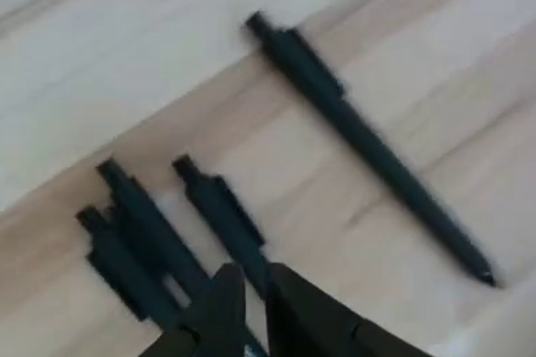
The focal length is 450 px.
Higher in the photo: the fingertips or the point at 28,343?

The fingertips.

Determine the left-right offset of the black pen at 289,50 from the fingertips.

1.7 cm to the right.

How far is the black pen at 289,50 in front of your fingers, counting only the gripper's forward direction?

6.3 cm.

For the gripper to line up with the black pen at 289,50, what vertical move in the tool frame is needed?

5.1 cm up.

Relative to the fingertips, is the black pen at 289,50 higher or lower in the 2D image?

Higher.

